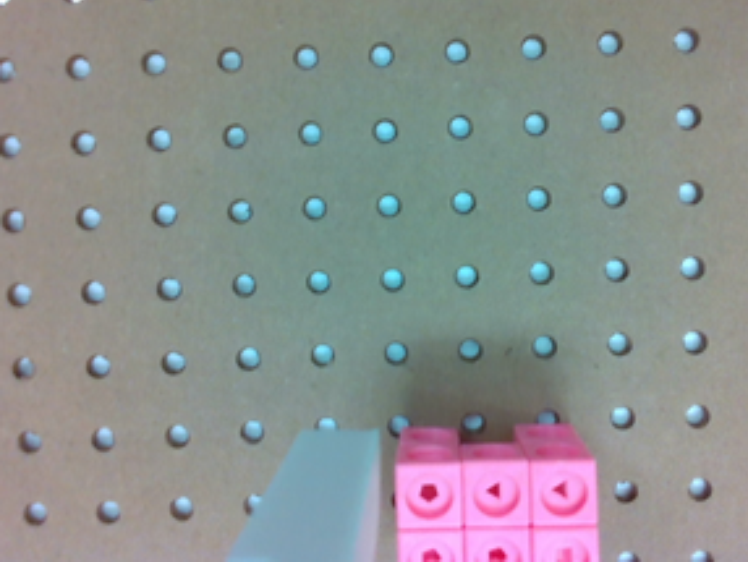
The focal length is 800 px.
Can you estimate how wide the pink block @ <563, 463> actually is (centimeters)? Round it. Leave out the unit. 2
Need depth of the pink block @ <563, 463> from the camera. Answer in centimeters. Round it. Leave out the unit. 23
